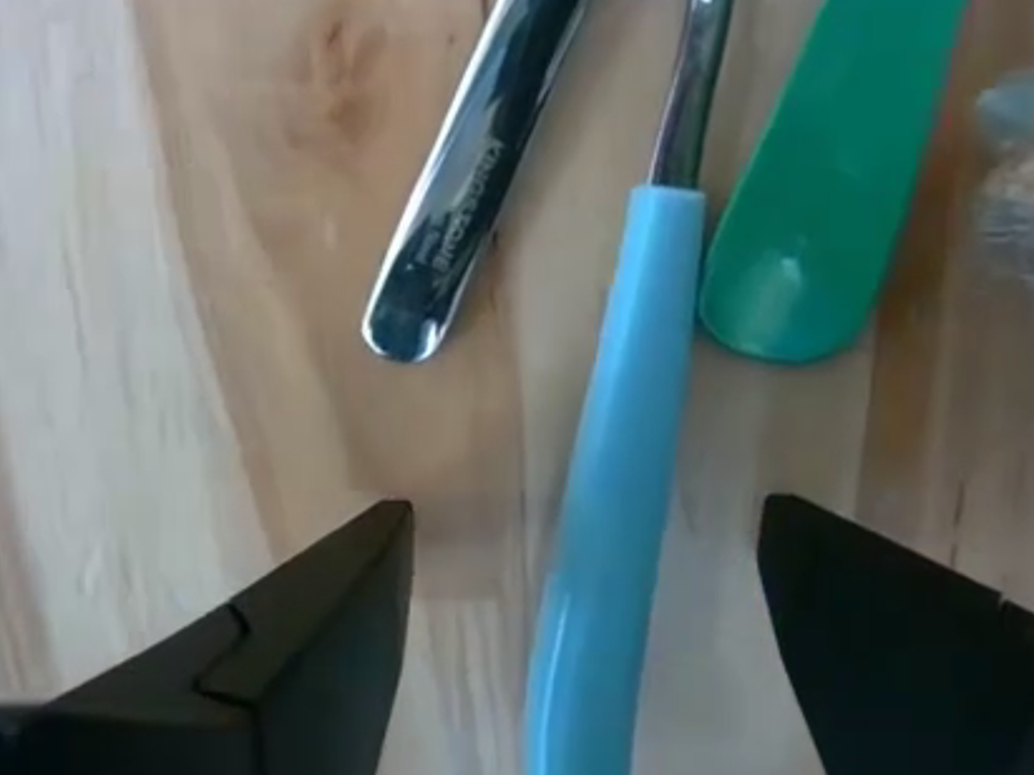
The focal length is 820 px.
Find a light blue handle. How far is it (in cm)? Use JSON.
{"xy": [622, 464], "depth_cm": 9.7}
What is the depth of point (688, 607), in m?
0.11
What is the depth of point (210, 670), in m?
0.06
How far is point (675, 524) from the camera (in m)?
0.11
